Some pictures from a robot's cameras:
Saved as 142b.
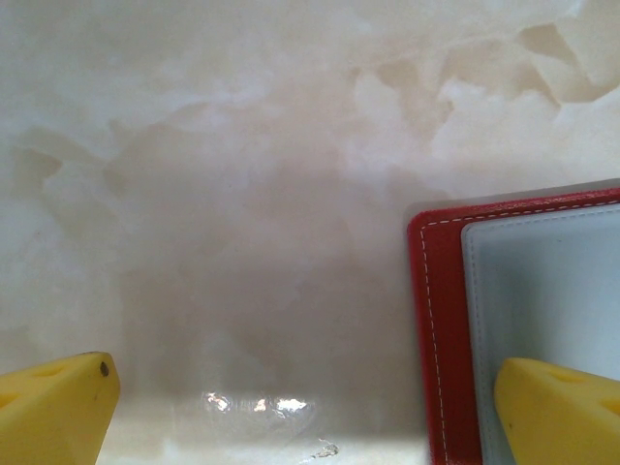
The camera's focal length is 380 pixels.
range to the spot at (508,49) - 9.4 centimeters.
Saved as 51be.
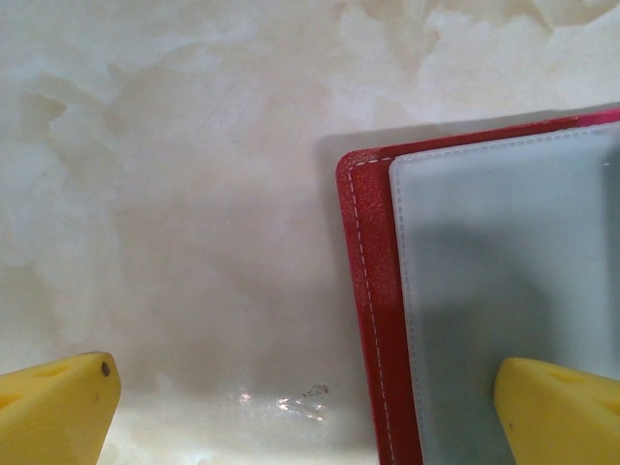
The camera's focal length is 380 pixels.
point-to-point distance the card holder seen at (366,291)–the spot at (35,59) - 11.2 centimeters.
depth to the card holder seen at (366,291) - 10.0 centimeters.
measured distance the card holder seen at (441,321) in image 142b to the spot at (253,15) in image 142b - 9.1 centimeters.
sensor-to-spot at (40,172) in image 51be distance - 10.8 centimeters.
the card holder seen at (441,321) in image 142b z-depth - 9.9 centimeters.
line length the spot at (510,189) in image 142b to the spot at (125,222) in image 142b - 10.0 centimeters.
